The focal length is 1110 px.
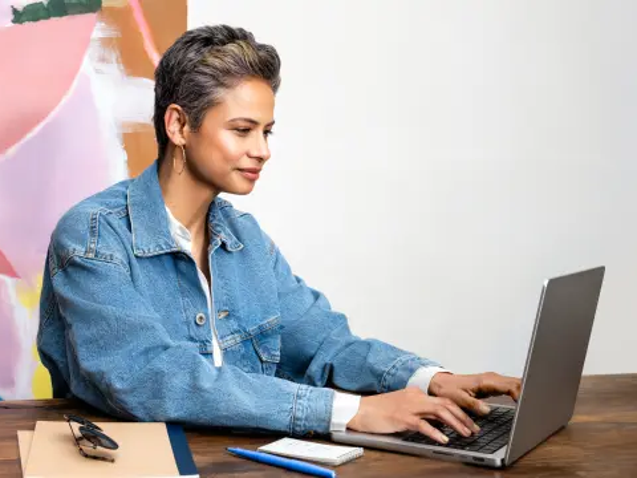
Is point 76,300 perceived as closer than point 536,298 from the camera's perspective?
Yes

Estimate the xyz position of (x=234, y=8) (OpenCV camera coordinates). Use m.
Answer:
(-0.25, -0.68, 3.25)

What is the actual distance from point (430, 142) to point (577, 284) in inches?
75.0

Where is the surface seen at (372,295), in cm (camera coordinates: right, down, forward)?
(17, 18, 355)

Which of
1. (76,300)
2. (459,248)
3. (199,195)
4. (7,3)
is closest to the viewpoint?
(76,300)

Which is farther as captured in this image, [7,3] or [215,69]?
[7,3]

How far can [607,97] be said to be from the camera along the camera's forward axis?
3739mm

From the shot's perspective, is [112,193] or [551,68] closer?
[112,193]

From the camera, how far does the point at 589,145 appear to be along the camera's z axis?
373 cm

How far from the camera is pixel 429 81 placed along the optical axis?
11.6 feet

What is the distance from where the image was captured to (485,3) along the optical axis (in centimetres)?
357

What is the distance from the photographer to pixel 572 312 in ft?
5.53

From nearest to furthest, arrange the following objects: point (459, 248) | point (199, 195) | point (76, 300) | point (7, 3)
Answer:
point (76, 300), point (199, 195), point (7, 3), point (459, 248)

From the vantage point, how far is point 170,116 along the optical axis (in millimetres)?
2106

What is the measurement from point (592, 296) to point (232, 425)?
613mm

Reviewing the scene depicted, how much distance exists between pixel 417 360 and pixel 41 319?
0.71 m

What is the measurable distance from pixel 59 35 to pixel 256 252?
1.19m

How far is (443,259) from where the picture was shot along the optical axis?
3.61 meters

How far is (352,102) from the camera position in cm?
343

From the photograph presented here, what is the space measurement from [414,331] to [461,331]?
0.55 ft

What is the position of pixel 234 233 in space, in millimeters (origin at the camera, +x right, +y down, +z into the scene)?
(-169, -12, 2218)

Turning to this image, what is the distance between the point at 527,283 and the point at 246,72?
1915 mm

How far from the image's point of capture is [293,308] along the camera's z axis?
7.36 ft
